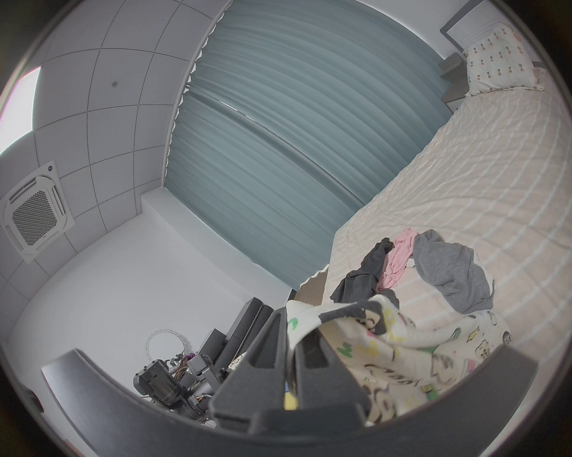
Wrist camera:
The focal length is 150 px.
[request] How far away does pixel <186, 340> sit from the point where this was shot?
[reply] 4.7 feet.
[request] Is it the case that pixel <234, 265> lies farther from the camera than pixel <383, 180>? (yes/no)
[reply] yes
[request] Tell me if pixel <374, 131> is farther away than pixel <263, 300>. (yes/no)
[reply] no
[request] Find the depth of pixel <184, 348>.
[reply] That's 4.4 feet.
